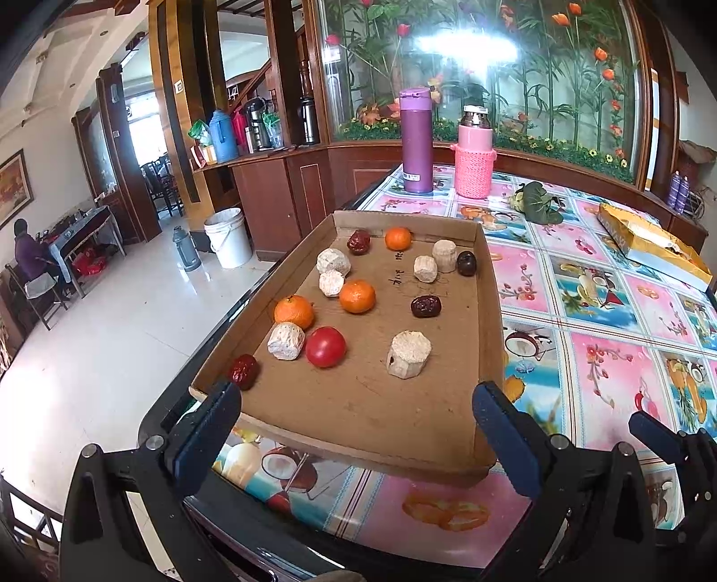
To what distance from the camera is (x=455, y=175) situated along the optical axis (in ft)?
1.603

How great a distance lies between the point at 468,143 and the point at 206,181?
1.912 meters

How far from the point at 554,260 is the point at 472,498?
0.320 m

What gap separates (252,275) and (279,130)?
3.141ft

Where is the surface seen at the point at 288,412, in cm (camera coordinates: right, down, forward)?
(-5.1, 8.3, 18.9)

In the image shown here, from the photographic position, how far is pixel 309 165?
54.83 inches

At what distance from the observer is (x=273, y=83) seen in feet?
3.812

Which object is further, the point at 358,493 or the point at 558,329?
the point at 558,329

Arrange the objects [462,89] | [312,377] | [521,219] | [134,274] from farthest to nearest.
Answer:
1. [134,274]
2. [462,89]
3. [521,219]
4. [312,377]

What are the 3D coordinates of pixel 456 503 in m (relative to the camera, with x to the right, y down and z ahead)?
(0.060, 0.123, 0.126)

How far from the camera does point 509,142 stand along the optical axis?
3.467ft

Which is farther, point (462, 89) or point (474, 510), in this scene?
point (462, 89)

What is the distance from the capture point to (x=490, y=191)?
0.517m

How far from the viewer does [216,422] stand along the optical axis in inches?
3.12

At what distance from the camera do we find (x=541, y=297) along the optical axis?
259 millimetres

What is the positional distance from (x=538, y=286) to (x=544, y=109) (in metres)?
1.331

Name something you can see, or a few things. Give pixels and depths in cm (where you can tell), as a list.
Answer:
- pink bottle (475, 152): 42.2 cm
- gold box (650, 244)
- white bucket (229, 237): 171.9 cm
- purple flask (417, 141): 46.1 cm
- red tomato (326, 347): 20.6 cm
- shallow cardboard tray (491, 314): 21.3 cm

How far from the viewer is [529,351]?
0.207 metres
